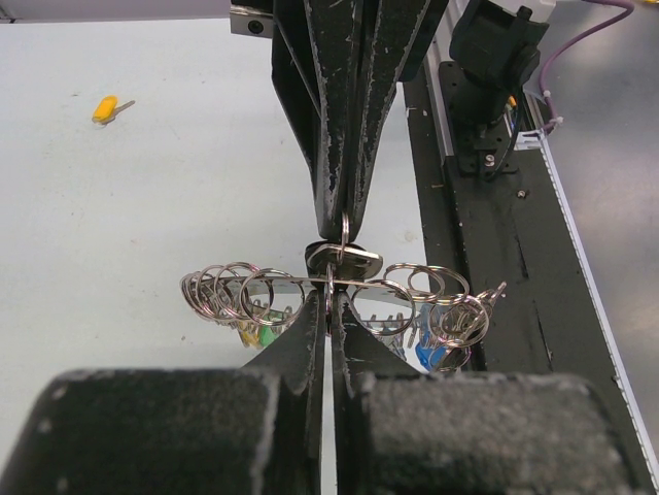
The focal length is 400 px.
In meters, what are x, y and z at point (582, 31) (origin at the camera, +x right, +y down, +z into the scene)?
(0.377, -0.331, 0.602)

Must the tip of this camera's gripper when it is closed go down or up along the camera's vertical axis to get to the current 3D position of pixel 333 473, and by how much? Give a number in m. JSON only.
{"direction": "down", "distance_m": 0.024}

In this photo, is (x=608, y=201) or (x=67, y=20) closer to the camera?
(x=608, y=201)

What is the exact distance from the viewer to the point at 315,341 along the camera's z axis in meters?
0.097

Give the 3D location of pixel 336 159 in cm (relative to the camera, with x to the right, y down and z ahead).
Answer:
(0.1, -2.9, 12.8)

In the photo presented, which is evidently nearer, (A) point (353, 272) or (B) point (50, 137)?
(A) point (353, 272)

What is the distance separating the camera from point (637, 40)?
588 mm

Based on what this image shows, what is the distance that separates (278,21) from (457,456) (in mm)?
135

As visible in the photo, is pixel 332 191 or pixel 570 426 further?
pixel 332 191

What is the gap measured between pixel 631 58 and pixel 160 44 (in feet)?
2.297

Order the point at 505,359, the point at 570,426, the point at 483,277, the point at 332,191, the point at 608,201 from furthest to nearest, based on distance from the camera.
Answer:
1. the point at 608,201
2. the point at 483,277
3. the point at 505,359
4. the point at 332,191
5. the point at 570,426

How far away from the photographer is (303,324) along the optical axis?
10.7cm

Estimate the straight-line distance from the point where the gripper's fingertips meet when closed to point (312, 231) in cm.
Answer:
30.4

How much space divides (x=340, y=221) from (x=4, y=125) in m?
0.632

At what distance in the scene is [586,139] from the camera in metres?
0.501

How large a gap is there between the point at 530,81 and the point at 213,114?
0.438 meters

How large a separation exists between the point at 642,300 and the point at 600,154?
19.2 centimetres

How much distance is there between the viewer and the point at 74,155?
519 mm

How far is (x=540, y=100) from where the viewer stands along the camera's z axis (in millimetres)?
531

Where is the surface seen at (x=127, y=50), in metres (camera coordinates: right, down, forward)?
(-0.320, -0.311, 0.618)

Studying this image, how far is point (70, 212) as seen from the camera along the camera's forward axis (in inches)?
18.69

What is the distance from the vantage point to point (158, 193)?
483 millimetres

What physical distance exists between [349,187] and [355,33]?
0.150ft

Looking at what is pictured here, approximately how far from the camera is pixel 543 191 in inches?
18.13

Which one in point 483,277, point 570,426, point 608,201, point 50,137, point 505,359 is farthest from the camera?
point 50,137

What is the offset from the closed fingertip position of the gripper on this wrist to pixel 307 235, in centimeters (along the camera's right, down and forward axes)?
(-2.7, -3.4, 29.9)

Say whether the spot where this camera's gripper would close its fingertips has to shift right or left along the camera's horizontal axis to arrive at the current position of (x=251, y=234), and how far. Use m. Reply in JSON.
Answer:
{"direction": "left", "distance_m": 0.089}
